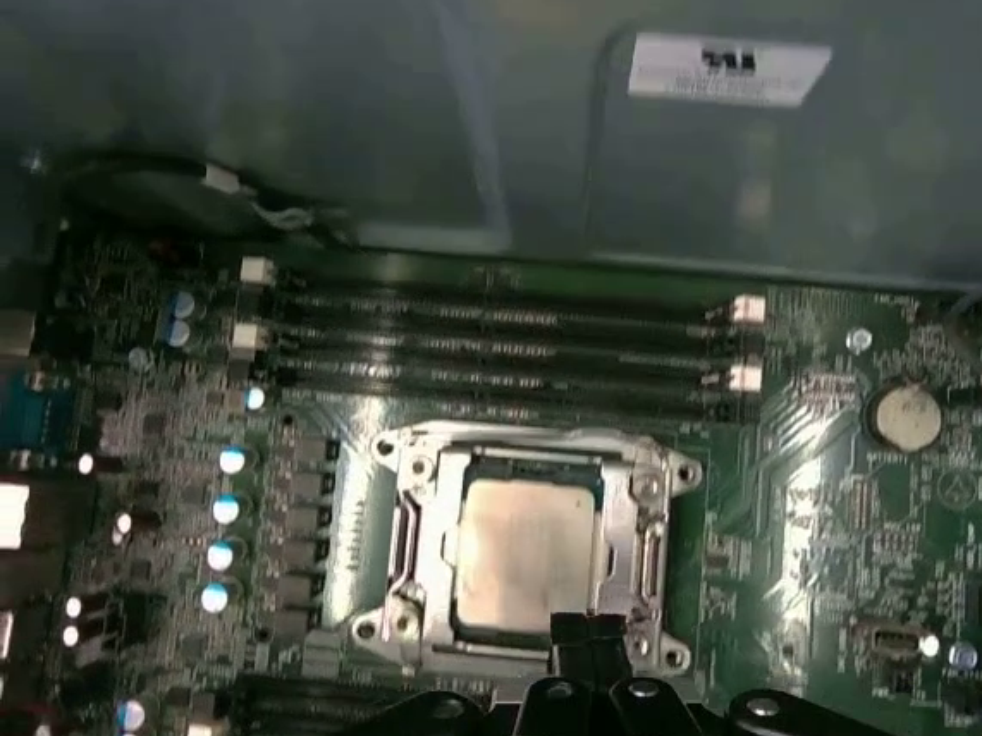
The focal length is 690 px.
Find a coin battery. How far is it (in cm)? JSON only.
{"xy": [902, 418], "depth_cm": 20.7}
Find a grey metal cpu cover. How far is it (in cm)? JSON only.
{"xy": [451, 473], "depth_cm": 20.6}
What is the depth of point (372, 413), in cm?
21.4
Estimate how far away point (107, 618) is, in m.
0.198
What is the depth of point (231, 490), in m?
0.212
